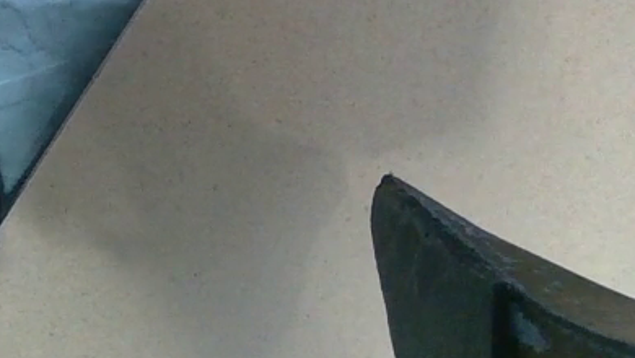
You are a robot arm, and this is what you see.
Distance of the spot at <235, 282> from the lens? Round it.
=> Roughly 0.18 metres from the viewpoint.
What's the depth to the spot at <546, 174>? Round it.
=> Close to 0.20 metres.
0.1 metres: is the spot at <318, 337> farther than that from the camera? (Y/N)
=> Y
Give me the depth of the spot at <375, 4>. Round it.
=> Around 0.16 metres.
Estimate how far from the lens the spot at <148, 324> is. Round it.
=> It's 0.18 metres away.
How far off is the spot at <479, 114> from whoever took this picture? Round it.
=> The spot at <479, 114> sits about 0.19 metres away.
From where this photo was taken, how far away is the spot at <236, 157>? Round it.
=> Close to 0.16 metres.
